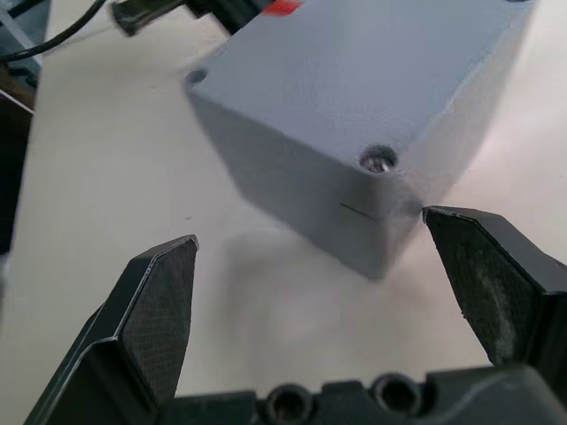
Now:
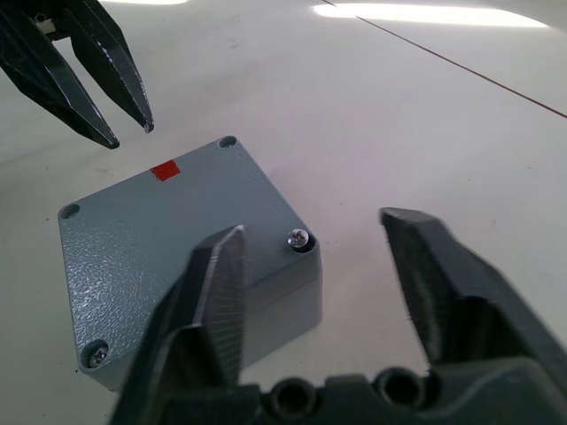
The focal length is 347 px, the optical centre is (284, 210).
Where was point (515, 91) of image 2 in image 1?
out of view
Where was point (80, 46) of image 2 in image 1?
out of view
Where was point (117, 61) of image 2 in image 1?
out of view
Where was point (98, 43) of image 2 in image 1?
out of view
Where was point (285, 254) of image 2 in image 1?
moved
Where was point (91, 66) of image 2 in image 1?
out of view
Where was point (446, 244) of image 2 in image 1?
on the gripper
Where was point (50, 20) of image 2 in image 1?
out of view
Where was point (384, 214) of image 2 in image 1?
on the gripper
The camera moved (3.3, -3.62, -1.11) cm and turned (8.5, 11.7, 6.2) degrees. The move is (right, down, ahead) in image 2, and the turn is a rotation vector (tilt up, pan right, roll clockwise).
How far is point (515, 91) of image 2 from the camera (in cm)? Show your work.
Same point in image 1: out of view, so can't triangulate
Depth ≈ 24.5 cm
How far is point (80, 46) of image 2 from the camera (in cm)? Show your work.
Same point in image 1: out of view, so can't triangulate
Depth ≈ 13.7 cm
